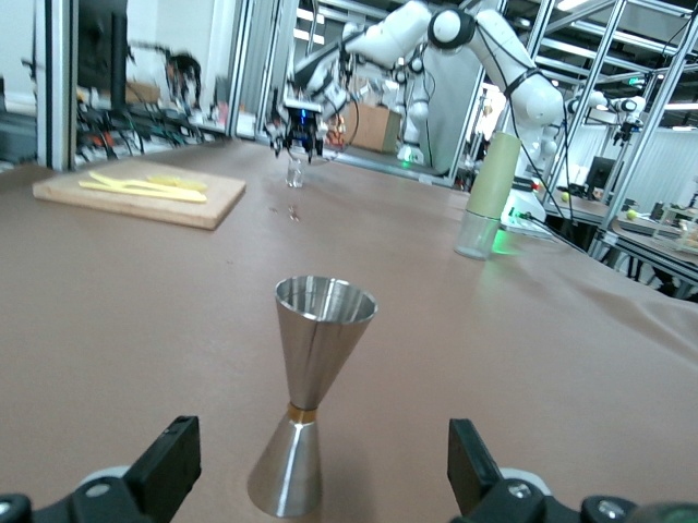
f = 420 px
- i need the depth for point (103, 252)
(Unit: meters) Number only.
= 0.454
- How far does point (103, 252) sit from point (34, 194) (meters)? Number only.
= 0.213
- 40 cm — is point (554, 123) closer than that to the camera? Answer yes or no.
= No.
